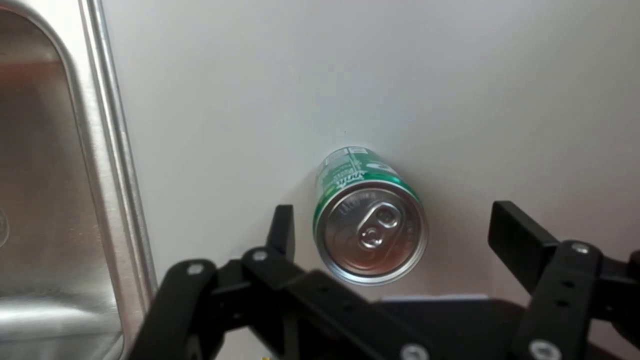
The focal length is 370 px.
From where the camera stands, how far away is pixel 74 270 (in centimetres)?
28.5

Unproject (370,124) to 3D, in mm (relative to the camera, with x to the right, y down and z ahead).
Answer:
(33, -40, 259)

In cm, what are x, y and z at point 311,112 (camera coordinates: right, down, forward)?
(-0.9, -4.8, 25.6)

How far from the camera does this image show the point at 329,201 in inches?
7.03

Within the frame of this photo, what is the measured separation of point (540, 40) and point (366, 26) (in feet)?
0.388

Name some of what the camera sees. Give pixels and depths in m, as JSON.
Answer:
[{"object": "can", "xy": [371, 232], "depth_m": 0.183}]

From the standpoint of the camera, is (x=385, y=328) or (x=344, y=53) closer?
(x=385, y=328)

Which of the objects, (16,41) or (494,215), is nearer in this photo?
(494,215)

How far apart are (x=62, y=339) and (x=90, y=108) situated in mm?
193

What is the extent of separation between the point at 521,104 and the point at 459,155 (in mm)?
54

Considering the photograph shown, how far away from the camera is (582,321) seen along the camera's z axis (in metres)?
0.081

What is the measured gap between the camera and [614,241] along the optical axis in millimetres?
283

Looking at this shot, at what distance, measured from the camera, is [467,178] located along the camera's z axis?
27.0 centimetres

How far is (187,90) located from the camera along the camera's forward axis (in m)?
0.251

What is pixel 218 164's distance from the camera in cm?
26.4

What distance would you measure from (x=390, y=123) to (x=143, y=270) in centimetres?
21.5

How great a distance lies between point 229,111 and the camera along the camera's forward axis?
0.836 ft

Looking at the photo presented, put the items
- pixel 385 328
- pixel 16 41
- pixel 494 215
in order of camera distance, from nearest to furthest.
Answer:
1. pixel 385 328
2. pixel 494 215
3. pixel 16 41
